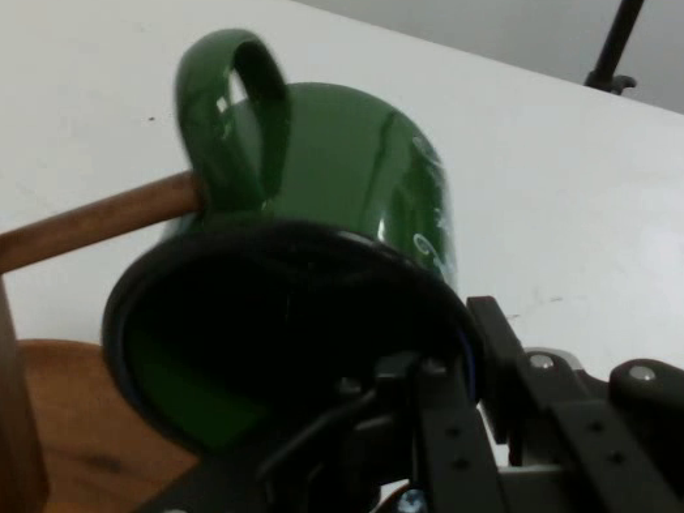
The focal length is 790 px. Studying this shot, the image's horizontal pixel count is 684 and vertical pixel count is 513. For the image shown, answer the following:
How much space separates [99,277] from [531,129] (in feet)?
0.970

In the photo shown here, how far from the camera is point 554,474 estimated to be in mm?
118

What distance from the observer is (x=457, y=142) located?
0.497m

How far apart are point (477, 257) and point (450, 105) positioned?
147mm

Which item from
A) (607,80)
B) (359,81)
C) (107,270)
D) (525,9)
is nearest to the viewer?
(107,270)

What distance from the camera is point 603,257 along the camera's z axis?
437 mm

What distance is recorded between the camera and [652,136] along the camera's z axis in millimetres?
538

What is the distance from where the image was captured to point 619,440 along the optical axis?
0.115 metres

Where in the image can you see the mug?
[355,161]

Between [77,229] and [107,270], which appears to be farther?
[107,270]

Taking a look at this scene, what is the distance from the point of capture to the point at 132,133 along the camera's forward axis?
1.492 feet

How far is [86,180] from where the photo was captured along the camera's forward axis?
0.419 meters

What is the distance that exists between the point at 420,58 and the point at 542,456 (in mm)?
468

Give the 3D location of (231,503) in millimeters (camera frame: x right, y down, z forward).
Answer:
(-16, 35, 113)

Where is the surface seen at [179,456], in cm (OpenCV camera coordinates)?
(-6.0, 7.4, 29.2)

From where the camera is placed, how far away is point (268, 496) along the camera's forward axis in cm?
11.8

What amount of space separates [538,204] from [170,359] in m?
0.308

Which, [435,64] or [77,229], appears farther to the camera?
[435,64]
